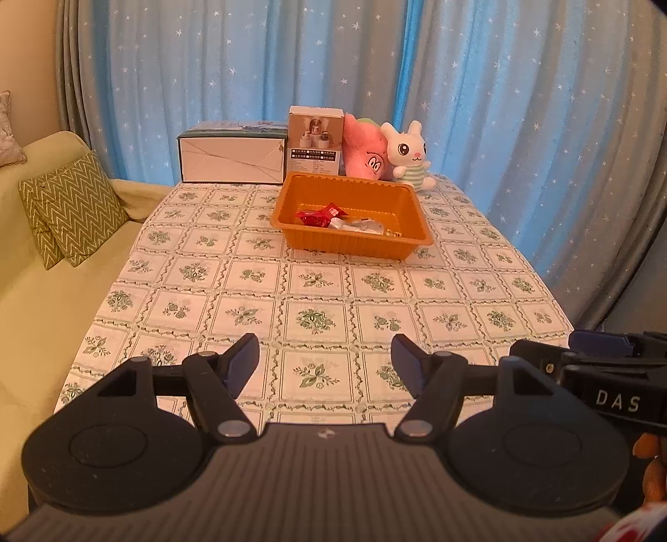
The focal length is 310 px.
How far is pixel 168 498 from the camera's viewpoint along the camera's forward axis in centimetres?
3.7

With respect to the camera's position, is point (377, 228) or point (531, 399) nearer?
point (531, 399)

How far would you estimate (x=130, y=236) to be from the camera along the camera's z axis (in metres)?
1.09

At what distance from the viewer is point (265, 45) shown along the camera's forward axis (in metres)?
0.85

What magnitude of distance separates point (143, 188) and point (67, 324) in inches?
25.34

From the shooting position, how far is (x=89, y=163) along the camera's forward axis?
999 mm

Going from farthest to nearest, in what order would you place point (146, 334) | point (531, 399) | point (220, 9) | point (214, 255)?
point (220, 9) → point (214, 255) → point (146, 334) → point (531, 399)

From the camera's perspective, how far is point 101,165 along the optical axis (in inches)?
46.51

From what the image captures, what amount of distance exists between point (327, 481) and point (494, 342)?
455 millimetres

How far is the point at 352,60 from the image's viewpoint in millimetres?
823

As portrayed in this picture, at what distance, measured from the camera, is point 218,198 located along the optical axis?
678 mm

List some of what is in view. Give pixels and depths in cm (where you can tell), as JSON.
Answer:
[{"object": "pink plush", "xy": [365, 154], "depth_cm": 75.6}, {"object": "orange plastic tray", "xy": [411, 211], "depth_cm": 60.2}, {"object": "long white box", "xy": [231, 156], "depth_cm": 71.1}, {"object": "silver wrapper", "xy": [359, 227]}, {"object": "small upright carton", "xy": [315, 144], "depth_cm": 72.6}, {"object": "white rabbit plush", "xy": [411, 156], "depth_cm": 72.5}]

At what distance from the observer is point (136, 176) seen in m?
1.25

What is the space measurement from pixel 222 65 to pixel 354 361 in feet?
3.38

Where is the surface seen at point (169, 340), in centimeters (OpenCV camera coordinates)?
(-20.8, 10.2, 36.9)

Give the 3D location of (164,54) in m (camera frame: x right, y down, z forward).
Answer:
(-0.628, -0.815, 0.885)

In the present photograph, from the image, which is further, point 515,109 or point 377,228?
point 515,109

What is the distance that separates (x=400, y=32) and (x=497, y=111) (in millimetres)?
412
